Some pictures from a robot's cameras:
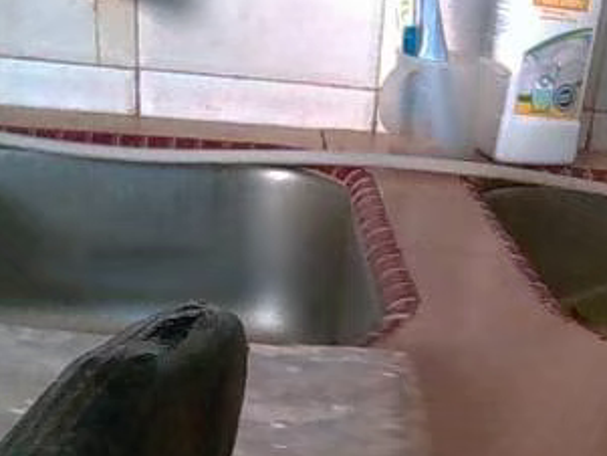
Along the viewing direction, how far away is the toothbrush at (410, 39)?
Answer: 58.8 cm
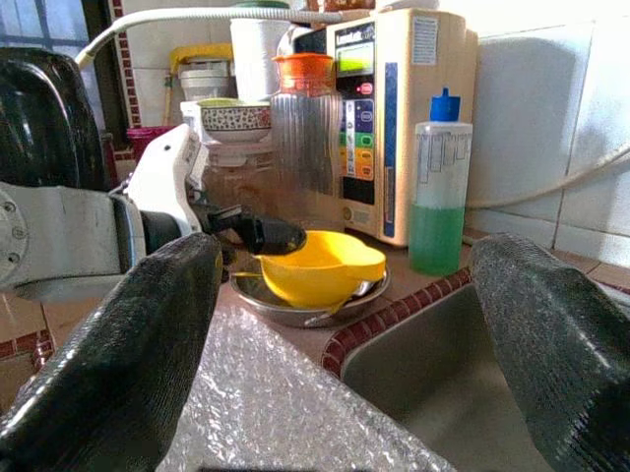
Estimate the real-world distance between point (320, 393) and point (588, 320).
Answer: 22.1 cm
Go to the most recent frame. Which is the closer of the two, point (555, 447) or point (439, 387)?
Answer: Point (555, 447)
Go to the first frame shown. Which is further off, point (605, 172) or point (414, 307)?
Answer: Point (605, 172)
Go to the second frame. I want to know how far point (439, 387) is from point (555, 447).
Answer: 42.9 cm
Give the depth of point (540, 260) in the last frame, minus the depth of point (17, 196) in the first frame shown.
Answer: -54.2 cm
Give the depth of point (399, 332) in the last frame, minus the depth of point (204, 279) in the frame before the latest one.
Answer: -25.2 cm
